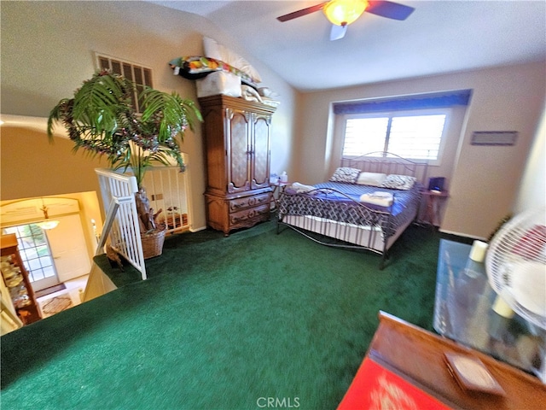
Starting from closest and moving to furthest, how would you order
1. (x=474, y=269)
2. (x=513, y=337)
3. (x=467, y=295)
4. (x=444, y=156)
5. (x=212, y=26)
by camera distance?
(x=513, y=337) → (x=467, y=295) → (x=474, y=269) → (x=212, y=26) → (x=444, y=156)

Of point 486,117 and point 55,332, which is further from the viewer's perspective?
point 486,117

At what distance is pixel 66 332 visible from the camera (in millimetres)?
1479

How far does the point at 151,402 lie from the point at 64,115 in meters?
2.08

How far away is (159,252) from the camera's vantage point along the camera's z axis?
247cm

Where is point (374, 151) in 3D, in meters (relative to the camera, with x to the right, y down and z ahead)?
(1.92, -1.01, 4.09)

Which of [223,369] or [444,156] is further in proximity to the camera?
[444,156]

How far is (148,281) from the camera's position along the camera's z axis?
2039mm

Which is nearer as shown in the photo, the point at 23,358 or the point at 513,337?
the point at 513,337

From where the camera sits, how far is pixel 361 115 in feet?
13.5

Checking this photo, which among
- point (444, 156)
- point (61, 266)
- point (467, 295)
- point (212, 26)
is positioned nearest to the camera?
point (467, 295)

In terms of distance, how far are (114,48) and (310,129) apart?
3.29m

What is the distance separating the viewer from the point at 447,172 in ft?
11.5

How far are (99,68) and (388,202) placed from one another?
318 centimetres

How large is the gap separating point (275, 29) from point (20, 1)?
7.46 feet

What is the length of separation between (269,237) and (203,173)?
1.33 m

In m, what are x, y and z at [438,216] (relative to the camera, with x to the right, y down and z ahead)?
(2.72, 0.19, 3.55)

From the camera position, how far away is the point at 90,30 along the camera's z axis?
199cm

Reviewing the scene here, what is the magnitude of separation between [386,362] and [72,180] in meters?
3.05

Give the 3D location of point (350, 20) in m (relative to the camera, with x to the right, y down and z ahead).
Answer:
(0.60, -1.43, 1.68)

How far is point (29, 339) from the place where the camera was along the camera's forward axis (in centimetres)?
142

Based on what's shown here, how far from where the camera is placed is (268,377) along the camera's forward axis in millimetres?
1233

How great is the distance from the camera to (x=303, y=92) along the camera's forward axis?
4.36 meters
